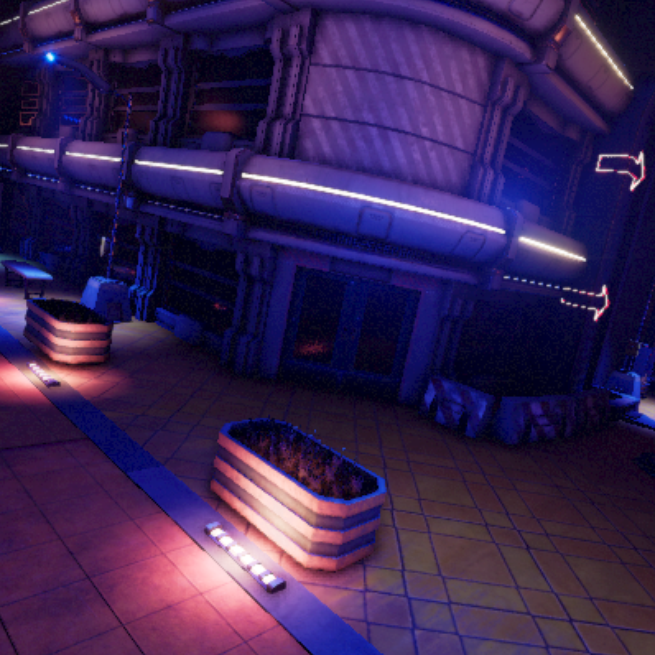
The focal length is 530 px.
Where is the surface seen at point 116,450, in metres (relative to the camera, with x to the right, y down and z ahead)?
(-2.81, 1.67, 7.40)

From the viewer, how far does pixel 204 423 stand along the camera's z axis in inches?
349

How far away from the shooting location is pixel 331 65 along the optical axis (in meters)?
10.7

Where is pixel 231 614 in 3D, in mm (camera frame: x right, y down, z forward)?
(-826, 2538, 4703)

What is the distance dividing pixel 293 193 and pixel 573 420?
8.07 meters

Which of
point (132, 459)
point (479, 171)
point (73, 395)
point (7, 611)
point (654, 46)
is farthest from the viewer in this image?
point (654, 46)

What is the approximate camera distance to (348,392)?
12122 mm

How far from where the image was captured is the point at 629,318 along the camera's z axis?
18710mm

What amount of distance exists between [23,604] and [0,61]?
26.4 m

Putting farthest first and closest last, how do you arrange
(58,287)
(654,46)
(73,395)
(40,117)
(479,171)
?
(40,117)
(58,287)
(654,46)
(479,171)
(73,395)

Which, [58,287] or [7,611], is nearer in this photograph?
[7,611]

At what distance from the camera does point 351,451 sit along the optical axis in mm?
8735

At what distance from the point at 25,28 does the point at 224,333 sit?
16.1 metres

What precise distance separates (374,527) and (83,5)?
59.2ft

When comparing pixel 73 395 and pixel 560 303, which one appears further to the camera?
pixel 560 303

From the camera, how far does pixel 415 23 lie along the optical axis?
401 inches

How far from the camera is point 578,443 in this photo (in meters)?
11.4

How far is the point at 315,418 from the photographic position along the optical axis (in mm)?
10007

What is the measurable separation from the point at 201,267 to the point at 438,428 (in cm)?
759

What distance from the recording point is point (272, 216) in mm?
10785

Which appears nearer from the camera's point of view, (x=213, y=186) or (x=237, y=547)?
(x=237, y=547)

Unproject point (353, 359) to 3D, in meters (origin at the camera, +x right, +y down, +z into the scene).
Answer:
(0.63, 0.74, 12.02)

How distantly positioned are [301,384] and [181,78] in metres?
8.85
